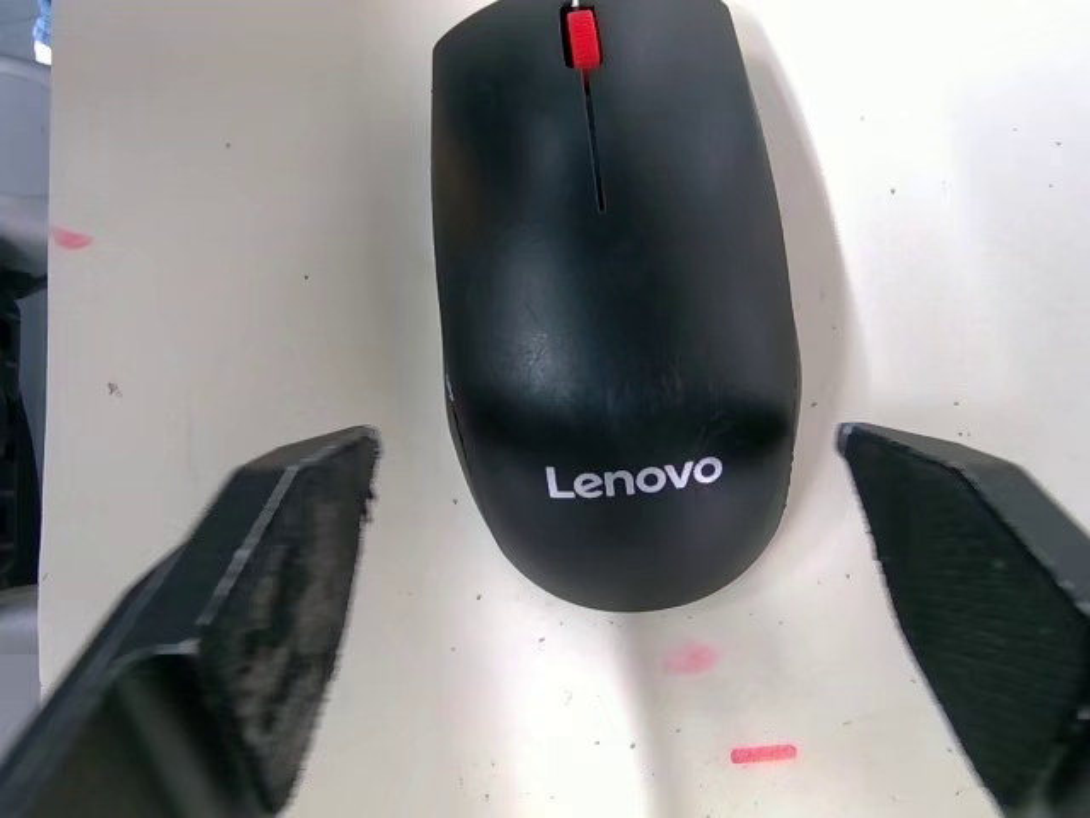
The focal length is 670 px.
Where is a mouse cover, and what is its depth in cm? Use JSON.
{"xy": [615, 324], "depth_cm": 10.6}
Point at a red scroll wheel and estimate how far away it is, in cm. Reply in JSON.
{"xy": [583, 33], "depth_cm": 12.0}
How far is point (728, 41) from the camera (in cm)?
12.8
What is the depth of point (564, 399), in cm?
10.5
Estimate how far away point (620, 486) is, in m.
0.104
